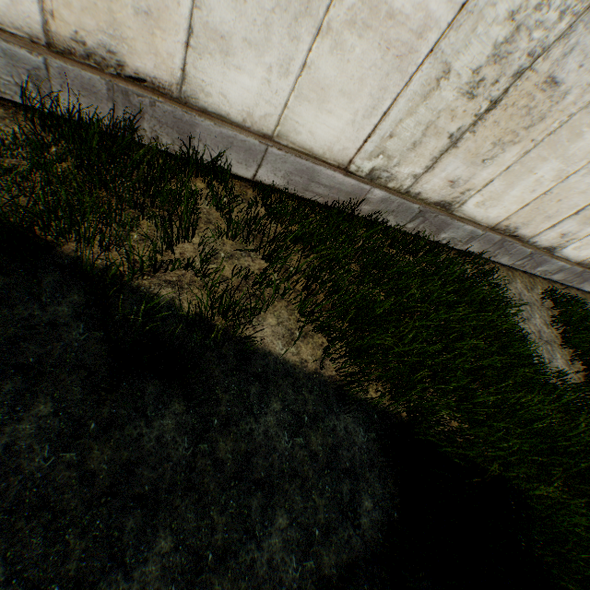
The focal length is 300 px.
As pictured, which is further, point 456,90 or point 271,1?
point 456,90

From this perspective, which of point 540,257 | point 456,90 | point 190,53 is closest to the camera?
point 190,53

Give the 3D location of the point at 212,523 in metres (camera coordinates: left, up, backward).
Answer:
(0.69, -1.92, -2.48)

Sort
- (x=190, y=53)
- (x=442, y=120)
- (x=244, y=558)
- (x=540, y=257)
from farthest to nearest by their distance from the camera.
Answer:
(x=540, y=257), (x=442, y=120), (x=190, y=53), (x=244, y=558)

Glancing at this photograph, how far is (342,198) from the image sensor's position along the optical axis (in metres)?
5.00

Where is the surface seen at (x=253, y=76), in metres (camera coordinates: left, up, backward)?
(0.46, 2.47, -3.34)

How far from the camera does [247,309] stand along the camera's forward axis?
313 cm

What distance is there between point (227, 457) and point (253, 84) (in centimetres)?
401

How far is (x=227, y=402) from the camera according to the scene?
299 cm

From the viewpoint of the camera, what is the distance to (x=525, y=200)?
5477 millimetres

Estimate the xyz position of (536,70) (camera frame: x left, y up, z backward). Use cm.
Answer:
(-289, 269, -354)

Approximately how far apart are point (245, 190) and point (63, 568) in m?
4.42

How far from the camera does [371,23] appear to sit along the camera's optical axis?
3.02 metres

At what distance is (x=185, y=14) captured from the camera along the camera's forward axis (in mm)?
2834

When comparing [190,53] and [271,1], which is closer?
[271,1]

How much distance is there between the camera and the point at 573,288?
30.7 ft

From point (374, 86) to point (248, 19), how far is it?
156cm

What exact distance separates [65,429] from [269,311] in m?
2.22

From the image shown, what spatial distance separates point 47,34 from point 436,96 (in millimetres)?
4270

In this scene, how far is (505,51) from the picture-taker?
10.9ft

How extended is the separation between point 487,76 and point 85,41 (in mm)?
4448

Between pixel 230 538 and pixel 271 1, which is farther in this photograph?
pixel 271 1

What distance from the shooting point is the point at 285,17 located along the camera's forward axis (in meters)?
2.92
